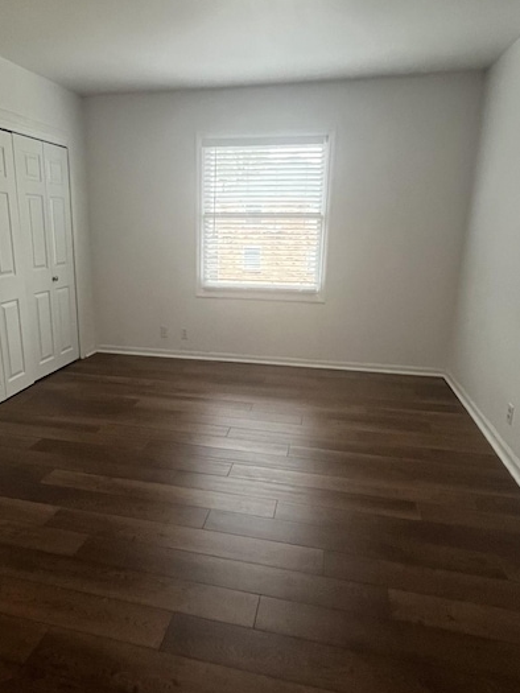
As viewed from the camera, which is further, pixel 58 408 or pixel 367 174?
pixel 367 174

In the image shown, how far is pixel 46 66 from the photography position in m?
3.47

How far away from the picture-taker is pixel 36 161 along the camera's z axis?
12.2 feet

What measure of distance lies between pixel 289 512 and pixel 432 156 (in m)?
3.39

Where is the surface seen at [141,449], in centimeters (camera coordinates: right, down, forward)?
(-78, 66, 286)

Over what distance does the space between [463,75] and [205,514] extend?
4.07 meters

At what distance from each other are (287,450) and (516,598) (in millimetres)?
1389

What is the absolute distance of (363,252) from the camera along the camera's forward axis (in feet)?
14.4

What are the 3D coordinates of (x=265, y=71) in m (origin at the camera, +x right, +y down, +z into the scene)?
(0.03, -2.33, 3.74)

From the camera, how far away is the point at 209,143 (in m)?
4.33

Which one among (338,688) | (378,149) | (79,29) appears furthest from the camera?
(378,149)

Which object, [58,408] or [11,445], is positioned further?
[58,408]

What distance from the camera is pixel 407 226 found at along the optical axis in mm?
4276

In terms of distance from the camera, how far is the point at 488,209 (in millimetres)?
3599

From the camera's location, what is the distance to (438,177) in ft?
13.6

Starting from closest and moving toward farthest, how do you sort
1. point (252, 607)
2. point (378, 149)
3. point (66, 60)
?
point (252, 607) → point (66, 60) → point (378, 149)

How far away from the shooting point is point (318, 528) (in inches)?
87.1

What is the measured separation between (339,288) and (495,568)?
289cm

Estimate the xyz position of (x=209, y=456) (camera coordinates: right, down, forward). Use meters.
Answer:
(-0.33, 0.68, 2.82)

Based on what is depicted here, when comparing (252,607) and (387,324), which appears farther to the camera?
(387,324)

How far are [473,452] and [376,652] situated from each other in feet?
5.84

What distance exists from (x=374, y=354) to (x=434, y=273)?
0.95 metres

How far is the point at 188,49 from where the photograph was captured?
3182 millimetres
